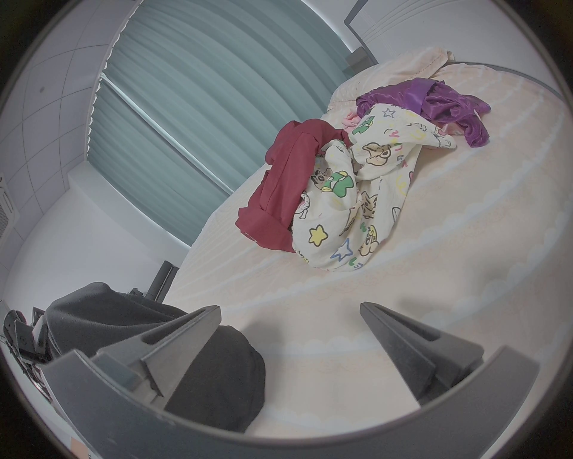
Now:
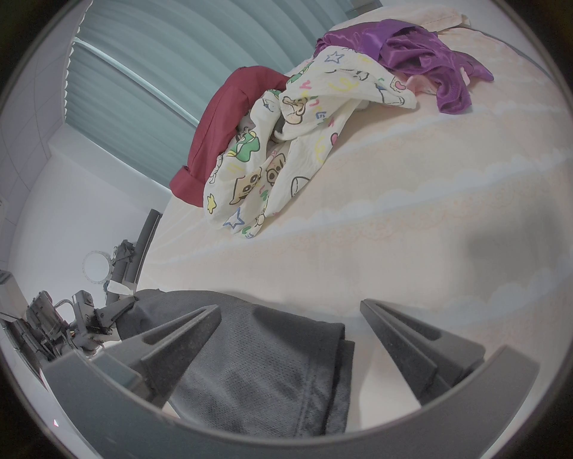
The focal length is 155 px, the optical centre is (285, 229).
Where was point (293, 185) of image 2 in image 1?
[393, 214]
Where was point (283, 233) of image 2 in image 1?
[399, 255]
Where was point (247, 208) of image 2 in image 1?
[354, 238]
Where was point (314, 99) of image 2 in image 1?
[399, 145]
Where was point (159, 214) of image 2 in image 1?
[173, 267]
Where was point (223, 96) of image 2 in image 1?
[296, 141]
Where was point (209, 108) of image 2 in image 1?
[282, 151]
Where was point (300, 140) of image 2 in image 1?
[384, 178]
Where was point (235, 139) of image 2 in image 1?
[312, 180]
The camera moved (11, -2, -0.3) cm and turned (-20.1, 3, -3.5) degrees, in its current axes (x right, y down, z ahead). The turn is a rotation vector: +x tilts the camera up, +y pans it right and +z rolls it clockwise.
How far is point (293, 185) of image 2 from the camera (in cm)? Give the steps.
In image 1: (393, 214)
Lens distortion: too large to triangulate
Estimated depth ≈ 15.0 cm
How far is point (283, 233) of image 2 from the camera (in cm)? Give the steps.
In image 1: (399, 255)
Lens distortion: too large to triangulate
Estimated depth ≈ 14.6 cm
